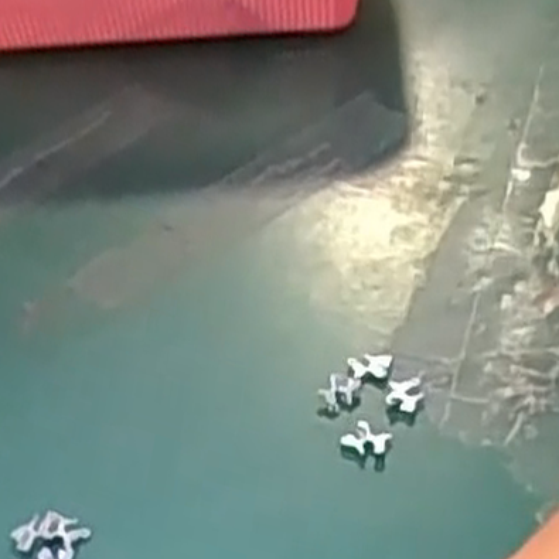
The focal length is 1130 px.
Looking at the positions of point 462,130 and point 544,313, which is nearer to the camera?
point 544,313

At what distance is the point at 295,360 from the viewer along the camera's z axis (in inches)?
16.72

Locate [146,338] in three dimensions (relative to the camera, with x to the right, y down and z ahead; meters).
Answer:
(-0.052, 0.023, 0.441)

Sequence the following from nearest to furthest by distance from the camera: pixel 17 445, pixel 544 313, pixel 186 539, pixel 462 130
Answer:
pixel 186 539, pixel 17 445, pixel 544 313, pixel 462 130

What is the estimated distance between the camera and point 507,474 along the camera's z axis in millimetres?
375

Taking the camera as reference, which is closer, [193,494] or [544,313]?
[193,494]

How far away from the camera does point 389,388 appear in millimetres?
408

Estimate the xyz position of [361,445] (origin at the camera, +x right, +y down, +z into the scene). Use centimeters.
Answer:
(2.8, 5.7, 38.6)

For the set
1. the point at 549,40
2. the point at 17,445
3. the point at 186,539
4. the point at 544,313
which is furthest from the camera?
the point at 549,40

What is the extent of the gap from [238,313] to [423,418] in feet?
0.30

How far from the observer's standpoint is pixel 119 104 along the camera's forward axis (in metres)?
0.60

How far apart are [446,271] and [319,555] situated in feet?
0.50

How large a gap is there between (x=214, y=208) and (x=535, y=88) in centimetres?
18.0

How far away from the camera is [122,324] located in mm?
450

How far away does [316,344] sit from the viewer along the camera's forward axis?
1.410 ft

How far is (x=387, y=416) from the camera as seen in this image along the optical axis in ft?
1.30

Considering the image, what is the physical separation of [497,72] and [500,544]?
0.31 meters

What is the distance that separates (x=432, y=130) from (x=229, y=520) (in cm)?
25.7

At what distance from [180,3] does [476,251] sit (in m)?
0.24

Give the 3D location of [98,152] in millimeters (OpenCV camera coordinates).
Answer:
(-90, -63, 556)

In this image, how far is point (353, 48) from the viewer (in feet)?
2.00

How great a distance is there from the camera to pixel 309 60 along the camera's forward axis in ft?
2.04
